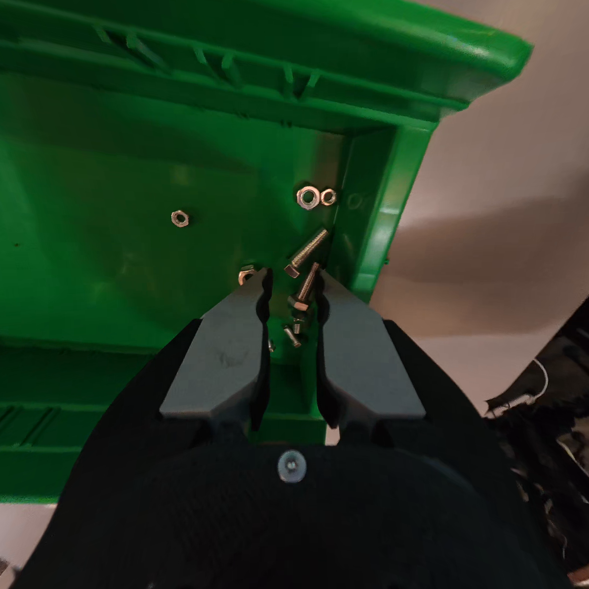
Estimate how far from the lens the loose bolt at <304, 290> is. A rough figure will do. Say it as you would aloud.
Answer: eighteen centimetres
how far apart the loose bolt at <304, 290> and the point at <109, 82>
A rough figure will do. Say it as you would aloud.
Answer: fourteen centimetres
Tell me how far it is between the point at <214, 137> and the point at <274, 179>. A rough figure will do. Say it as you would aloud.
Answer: four centimetres
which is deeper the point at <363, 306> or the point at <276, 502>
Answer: the point at <363, 306>
